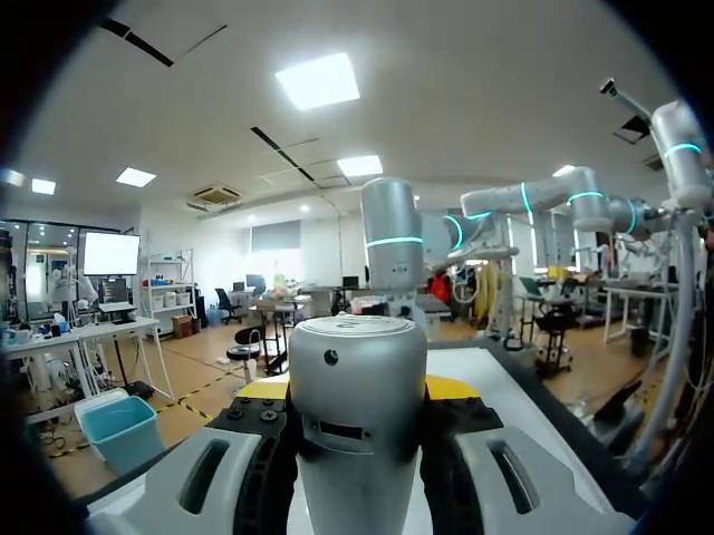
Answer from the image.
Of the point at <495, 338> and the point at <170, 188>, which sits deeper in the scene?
point at <170, 188>
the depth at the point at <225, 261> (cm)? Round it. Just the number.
509
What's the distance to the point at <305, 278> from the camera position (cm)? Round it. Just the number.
515
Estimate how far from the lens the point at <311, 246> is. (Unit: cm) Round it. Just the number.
513
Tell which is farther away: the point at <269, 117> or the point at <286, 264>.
point at <286, 264>
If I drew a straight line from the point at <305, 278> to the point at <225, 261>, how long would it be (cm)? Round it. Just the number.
211
